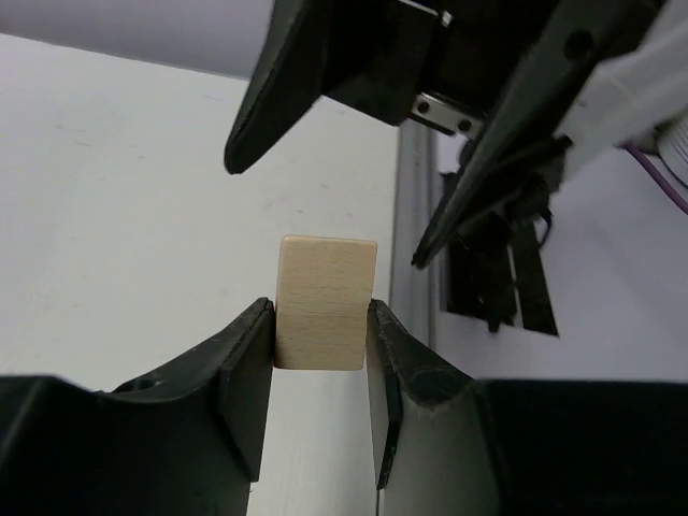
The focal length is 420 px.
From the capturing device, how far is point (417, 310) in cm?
41.2

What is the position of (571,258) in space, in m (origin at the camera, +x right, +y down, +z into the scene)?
(0.272, -0.004, 0.484)

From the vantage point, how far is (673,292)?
0.48m

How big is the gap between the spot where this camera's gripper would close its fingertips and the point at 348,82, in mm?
105

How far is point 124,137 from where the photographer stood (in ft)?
1.63

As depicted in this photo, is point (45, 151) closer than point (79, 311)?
No

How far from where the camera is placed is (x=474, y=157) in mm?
129

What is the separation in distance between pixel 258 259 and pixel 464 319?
0.696ft

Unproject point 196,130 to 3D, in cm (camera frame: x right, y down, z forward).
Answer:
(-17.3, -16.3, 52.1)

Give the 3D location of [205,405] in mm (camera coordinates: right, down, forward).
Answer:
(-22, 24, 70)

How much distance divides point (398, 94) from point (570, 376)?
1.116 feet

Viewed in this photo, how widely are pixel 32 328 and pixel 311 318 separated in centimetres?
32.7

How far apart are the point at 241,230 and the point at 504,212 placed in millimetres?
259

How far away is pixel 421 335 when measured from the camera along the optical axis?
1.296ft

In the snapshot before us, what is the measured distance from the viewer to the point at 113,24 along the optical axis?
2.026ft

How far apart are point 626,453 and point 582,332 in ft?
1.51

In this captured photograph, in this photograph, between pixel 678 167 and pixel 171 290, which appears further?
pixel 678 167

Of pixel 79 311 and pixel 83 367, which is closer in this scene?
pixel 83 367

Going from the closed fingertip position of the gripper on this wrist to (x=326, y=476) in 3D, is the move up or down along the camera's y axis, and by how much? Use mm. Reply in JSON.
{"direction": "down", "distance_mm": 145}

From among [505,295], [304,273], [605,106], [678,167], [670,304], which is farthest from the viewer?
[678,167]

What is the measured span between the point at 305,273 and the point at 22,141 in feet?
1.65

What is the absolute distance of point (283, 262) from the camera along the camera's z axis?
0.13 meters

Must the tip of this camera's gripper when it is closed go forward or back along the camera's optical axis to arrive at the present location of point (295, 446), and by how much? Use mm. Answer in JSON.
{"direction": "forward", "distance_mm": 176}

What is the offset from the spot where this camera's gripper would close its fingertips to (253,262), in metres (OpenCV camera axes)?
(-0.077, -0.016, 0.269)

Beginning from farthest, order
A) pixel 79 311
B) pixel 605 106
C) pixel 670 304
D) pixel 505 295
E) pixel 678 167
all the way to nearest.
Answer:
pixel 678 167 → pixel 670 304 → pixel 505 295 → pixel 79 311 → pixel 605 106

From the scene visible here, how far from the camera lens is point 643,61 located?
32.1 centimetres

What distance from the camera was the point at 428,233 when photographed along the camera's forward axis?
131mm
